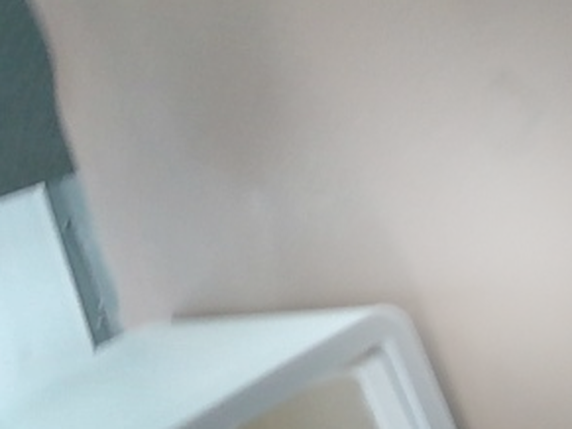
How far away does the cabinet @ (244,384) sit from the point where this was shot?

0.269 m.

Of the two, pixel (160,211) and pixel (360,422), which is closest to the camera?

Pixel (360,422).

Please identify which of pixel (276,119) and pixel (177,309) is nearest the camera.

Pixel (276,119).

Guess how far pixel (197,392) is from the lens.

0.290 m.

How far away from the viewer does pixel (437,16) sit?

0.241 m.

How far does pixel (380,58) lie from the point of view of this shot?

0.273 m.

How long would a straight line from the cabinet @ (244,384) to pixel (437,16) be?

0.140 m.

